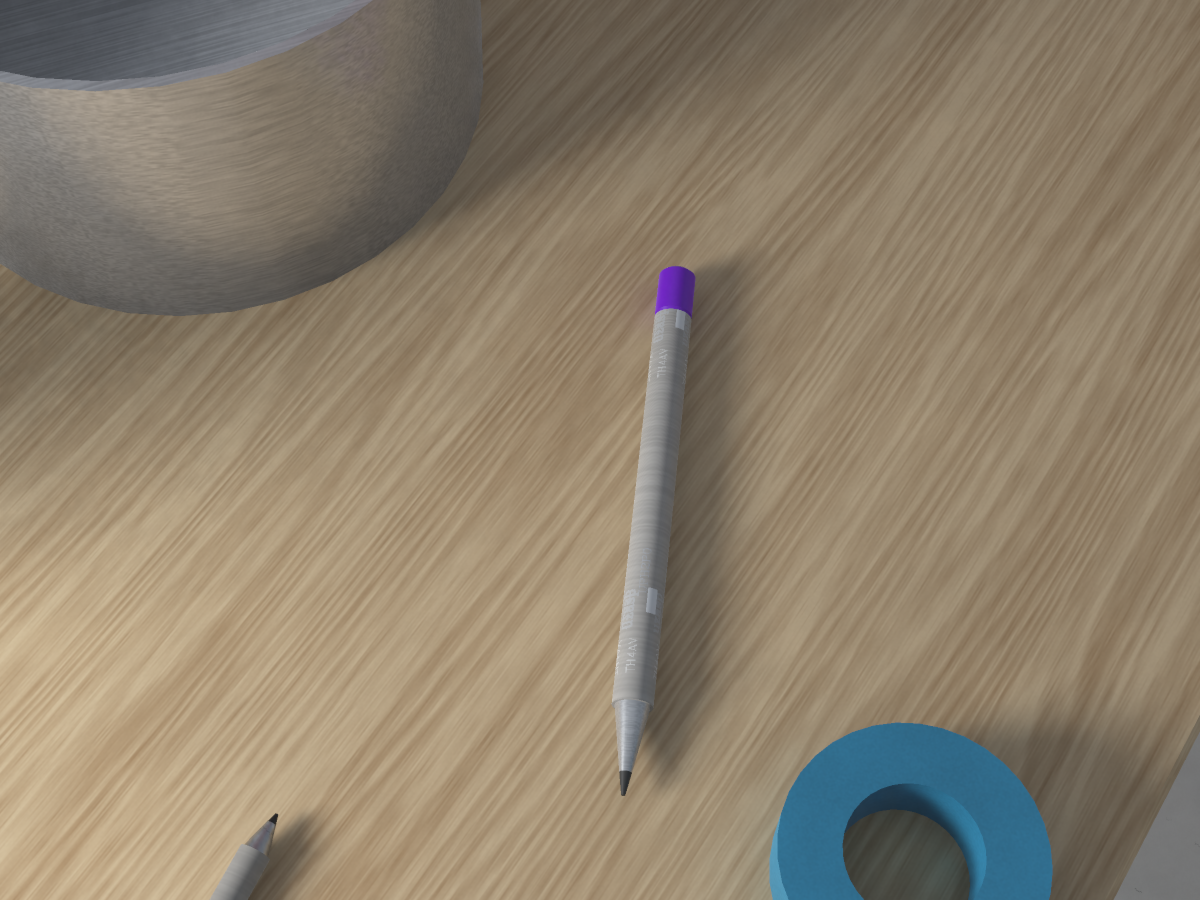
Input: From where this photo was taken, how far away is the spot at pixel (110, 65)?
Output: 51.8 centimeters
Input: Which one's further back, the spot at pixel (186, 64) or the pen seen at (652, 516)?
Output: the spot at pixel (186, 64)
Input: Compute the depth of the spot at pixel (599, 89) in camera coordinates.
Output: 52.0 centimeters
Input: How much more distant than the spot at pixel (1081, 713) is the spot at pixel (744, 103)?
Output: 9.4 centimeters
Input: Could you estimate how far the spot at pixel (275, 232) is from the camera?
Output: 45.5 centimeters
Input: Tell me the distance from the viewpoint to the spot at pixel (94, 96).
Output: 39.6 centimeters
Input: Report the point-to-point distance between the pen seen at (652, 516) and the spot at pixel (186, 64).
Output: 20.5 centimeters
